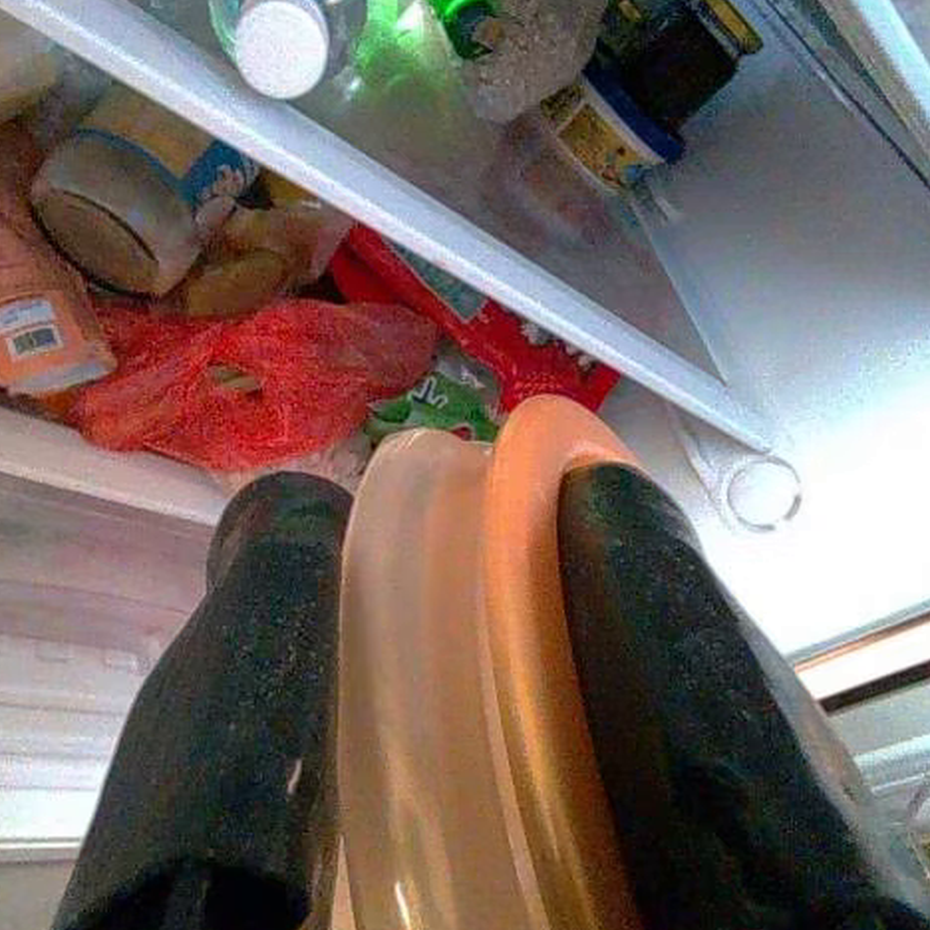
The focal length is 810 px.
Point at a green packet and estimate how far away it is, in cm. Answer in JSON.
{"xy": [442, 402], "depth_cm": 46.4}
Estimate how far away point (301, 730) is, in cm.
6.2
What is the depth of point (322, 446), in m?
0.432
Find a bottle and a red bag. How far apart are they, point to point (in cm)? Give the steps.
Bottle: pixel (287, 38), depth ≈ 24.5 cm
Red bag: pixel (265, 388), depth ≈ 41.8 cm
Difference in the image plane ≈ 9.5 cm
Depth difference = 41.8 - 24.5 = 17.3 cm
Distance = sqrt(difference in the image plane^2 + depth difference^2) = sqrt(9.5^2 + 17.3^2) = 19.7 cm
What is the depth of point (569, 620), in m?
0.078
